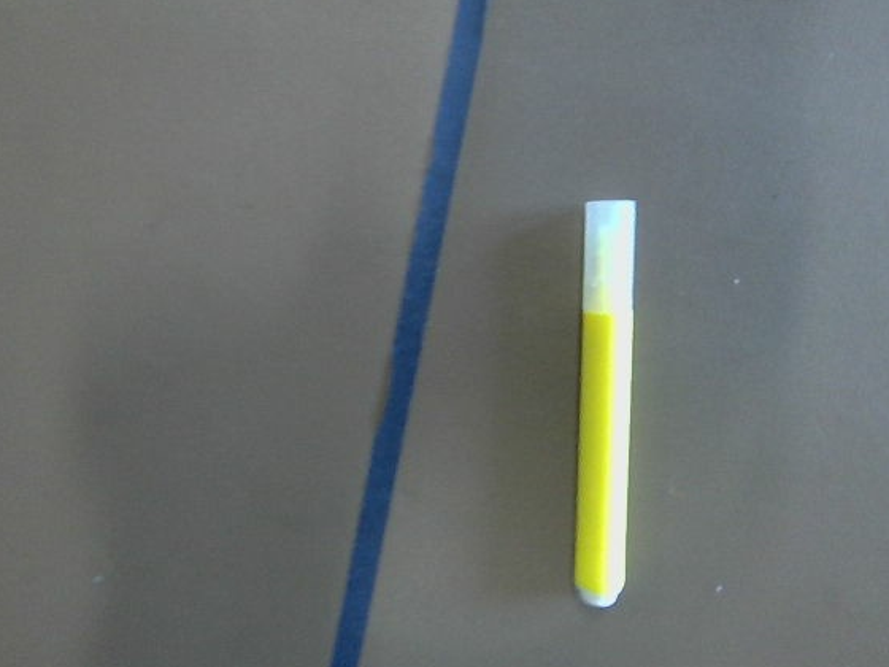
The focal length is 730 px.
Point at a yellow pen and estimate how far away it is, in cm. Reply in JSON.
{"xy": [607, 299], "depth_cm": 23.5}
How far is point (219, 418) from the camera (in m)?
0.26
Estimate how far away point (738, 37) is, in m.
0.23
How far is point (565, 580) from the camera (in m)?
0.26
